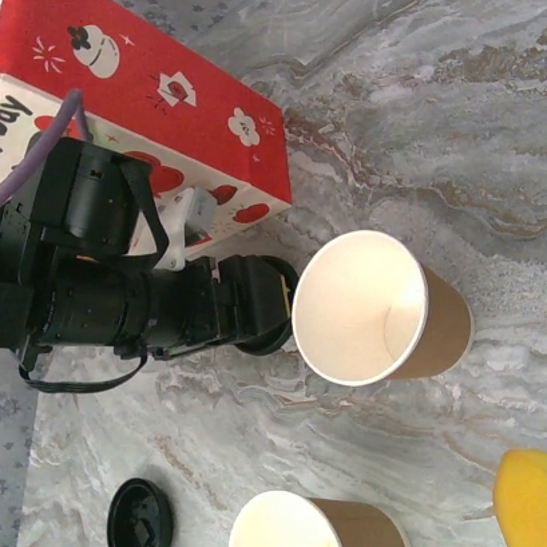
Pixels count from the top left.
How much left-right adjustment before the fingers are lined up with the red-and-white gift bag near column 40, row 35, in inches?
4.9 to the left
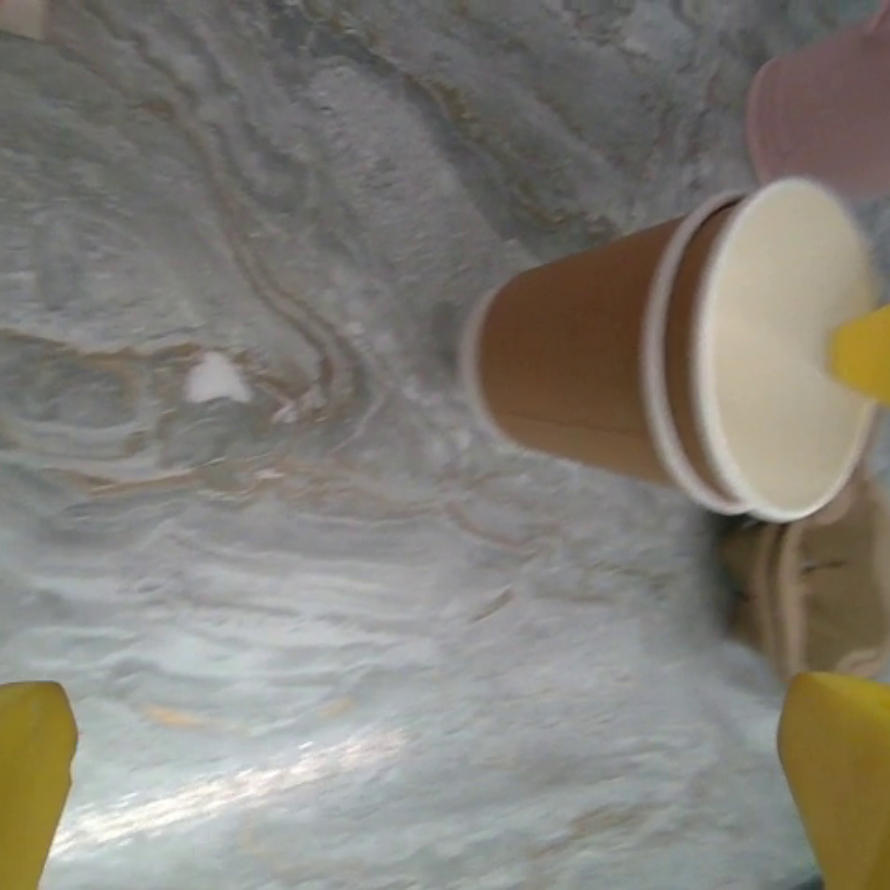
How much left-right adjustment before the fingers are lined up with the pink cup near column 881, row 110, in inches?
8.7 to the right
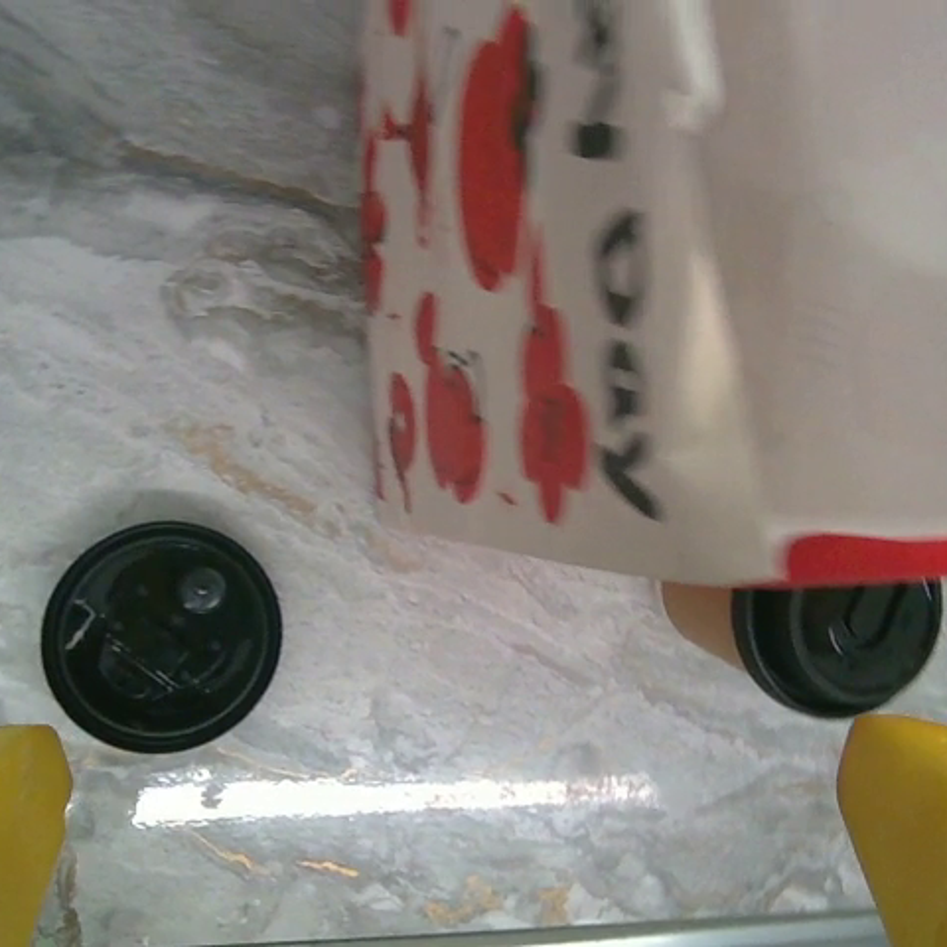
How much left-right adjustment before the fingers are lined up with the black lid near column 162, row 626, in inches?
4.6 to the left
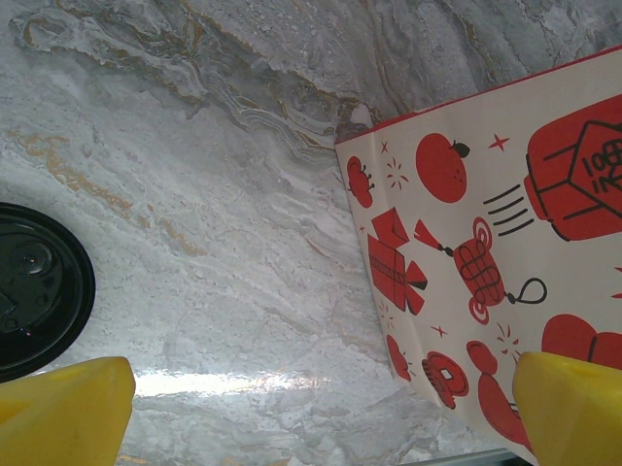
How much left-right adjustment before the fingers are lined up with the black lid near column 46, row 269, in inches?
6.0 to the left
